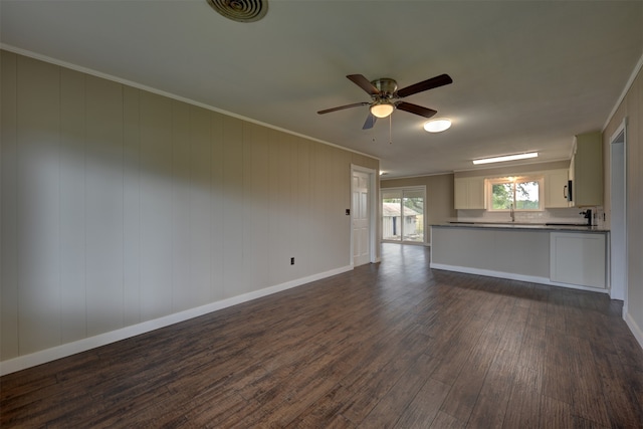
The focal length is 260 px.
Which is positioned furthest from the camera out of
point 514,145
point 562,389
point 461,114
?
point 514,145

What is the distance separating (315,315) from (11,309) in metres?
2.64

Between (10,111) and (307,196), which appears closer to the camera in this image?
(10,111)

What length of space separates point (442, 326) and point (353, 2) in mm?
3013

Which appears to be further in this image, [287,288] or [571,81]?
[287,288]

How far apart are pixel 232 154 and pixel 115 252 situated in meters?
1.69

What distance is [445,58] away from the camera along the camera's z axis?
2.17 m

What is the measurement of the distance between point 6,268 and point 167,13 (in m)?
2.27

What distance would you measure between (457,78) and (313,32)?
149 centimetres

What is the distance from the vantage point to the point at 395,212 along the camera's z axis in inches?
382

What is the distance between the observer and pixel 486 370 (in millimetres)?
2051

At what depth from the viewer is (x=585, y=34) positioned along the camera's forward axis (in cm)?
188

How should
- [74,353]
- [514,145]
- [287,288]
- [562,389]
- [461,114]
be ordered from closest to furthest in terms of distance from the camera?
[562,389], [74,353], [461,114], [287,288], [514,145]

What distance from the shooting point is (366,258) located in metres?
6.07

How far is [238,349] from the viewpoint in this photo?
2383 millimetres

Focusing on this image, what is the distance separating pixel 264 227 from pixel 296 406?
2479 millimetres

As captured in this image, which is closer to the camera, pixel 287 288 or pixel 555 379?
pixel 555 379

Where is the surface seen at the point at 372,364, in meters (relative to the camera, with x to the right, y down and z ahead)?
(0.42, 1.23, 2.14)

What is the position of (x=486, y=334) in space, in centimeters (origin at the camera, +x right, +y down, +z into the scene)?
(168, 122, 265)

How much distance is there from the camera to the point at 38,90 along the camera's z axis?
2.15 metres

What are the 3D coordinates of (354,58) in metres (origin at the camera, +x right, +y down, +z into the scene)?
(0.27, -1.29, 2.16)

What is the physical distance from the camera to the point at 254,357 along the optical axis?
88.8 inches

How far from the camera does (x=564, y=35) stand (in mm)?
1883
